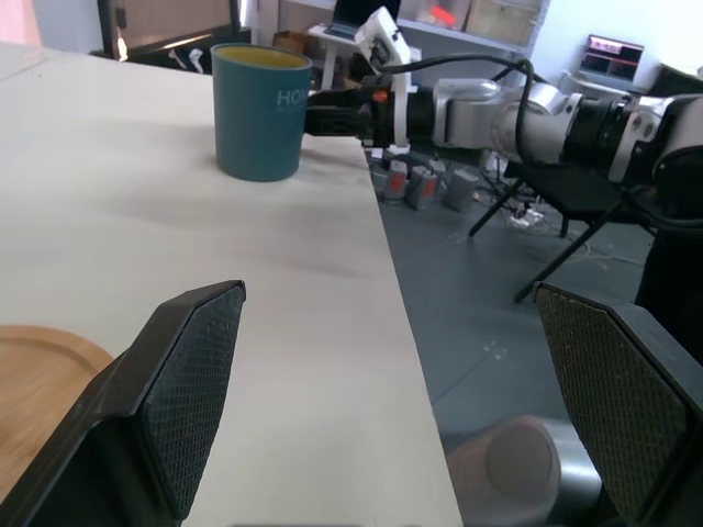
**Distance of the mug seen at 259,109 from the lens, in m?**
0.345 metres

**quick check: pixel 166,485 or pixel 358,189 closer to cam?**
pixel 166,485

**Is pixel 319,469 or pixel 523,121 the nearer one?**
pixel 319,469

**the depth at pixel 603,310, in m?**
0.076 metres

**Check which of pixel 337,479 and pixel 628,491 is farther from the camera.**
pixel 337,479

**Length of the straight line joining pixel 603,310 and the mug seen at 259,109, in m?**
0.322 metres

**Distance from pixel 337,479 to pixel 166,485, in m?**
0.124 metres

